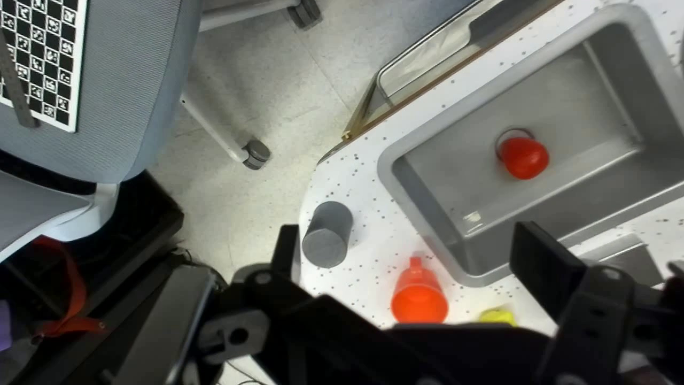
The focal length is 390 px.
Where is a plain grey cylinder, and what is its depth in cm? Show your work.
Position in the image: (326, 238)
Endpoints: (307, 229), (348, 239)
Apparent size = √((348 − 307)² + (239 − 229)²) = 42 px
Real size ≈ 3.9 cm
Distance from the camera = focal length × real size / apparent size = 390 × 3.9 / 42 = 36.2 cm
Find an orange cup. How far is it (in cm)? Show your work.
Position in the image: (419, 301)
Endpoints: (395, 289), (441, 289)
Apparent size = 441 − 395 = 46 px
Real size ≈ 4.5 cm
Distance from the camera = focal length × real size / apparent size = 390 × 4.5 / 46 = 38.2 cm
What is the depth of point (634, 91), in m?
0.354
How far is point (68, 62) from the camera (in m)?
0.498
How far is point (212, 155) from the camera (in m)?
1.051
